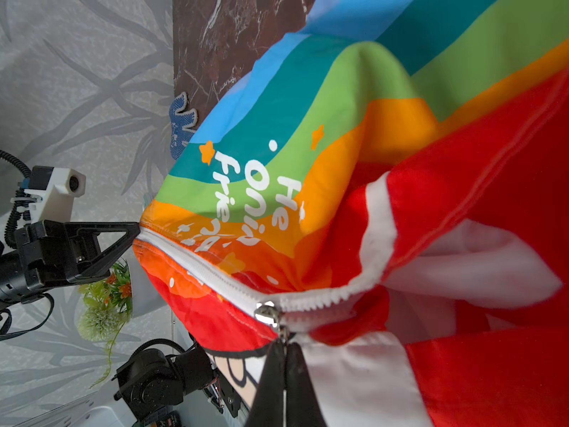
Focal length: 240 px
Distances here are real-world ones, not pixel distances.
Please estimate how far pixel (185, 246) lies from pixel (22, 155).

It comes to 529 mm.

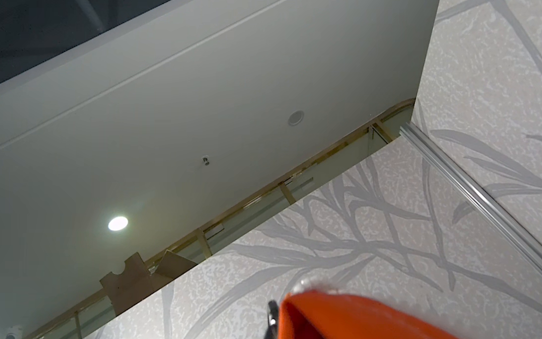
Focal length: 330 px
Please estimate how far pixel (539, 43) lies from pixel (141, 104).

It comes to 1672 mm.

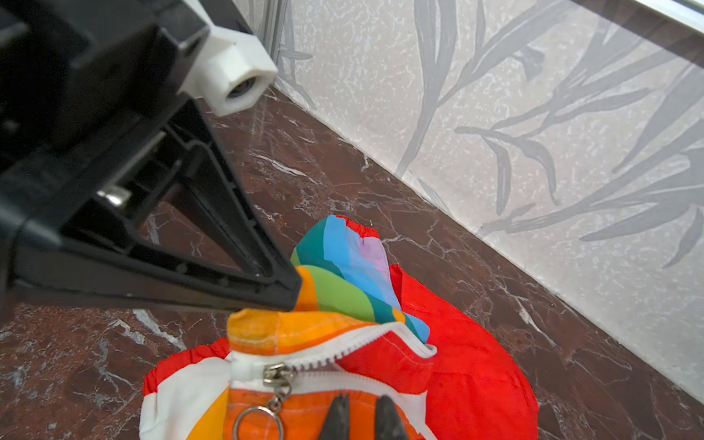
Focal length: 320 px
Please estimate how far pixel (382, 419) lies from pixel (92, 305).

It comes to 87 mm.

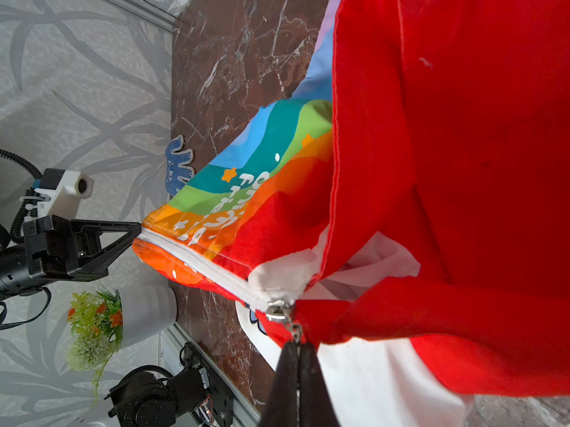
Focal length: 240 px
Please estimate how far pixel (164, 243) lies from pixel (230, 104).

It comes to 265 mm.

